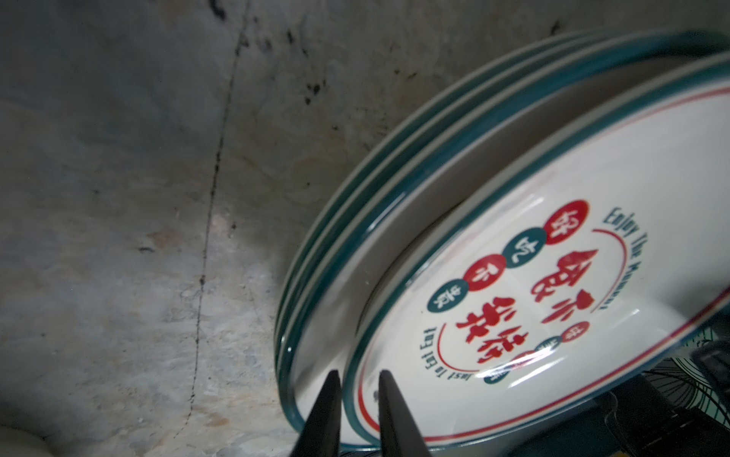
camera depth of point x=116, y=102: 2.4in.
point x=146, y=58 depth: 2.3in.
point x=662, y=401 or point x=358, y=411 in front: Point x=358, y=411.
nearer to lens (point x=118, y=406 / point x=293, y=288): Point x=293, y=288.
estimated depth of point x=293, y=309: 2.7in.
line length point x=358, y=411 to point x=293, y=309: 2.7in.
est. distance point x=293, y=288 to point x=146, y=58: 2.4in.
distance point x=116, y=102 to point x=662, y=401: 20.2in.
